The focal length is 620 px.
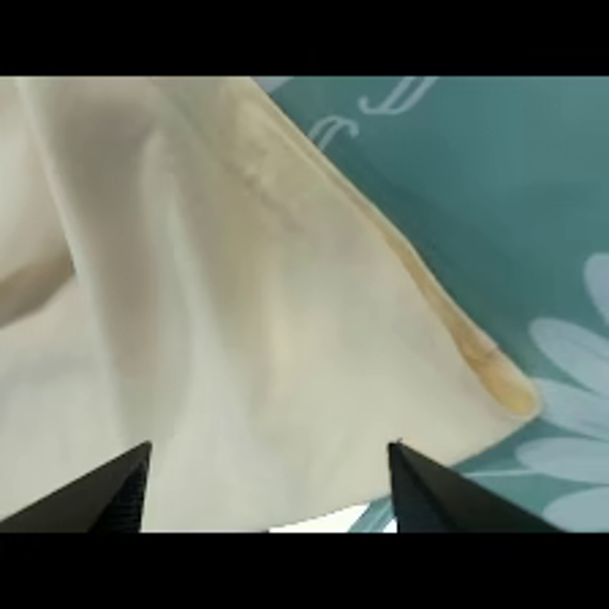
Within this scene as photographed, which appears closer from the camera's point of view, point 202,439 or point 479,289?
point 479,289

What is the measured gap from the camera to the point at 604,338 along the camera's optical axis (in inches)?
6.74

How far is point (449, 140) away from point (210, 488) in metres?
0.196

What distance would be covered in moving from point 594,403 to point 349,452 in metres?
0.094

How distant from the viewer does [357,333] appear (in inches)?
8.71

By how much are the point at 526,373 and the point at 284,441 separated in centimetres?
10.8

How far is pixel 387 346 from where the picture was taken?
0.216 m

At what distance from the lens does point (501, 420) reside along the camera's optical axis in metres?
0.201

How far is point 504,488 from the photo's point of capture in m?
0.211

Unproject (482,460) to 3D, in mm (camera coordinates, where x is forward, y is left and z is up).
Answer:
(212, -74, -42)

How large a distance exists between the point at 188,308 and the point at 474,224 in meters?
0.125

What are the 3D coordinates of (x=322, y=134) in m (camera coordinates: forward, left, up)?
(0.197, -0.018, 0.064)

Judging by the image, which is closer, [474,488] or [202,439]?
[474,488]

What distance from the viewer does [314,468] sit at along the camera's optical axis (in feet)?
0.857

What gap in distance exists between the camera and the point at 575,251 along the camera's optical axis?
0.166 metres

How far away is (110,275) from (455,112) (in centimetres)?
16.7

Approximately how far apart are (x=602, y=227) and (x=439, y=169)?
46mm

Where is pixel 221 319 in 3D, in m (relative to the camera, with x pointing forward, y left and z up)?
(0.251, 0.017, 0.008)

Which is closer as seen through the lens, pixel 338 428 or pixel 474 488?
pixel 474 488

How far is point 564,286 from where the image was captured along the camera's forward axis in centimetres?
17.2

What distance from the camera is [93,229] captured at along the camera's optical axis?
0.891 ft
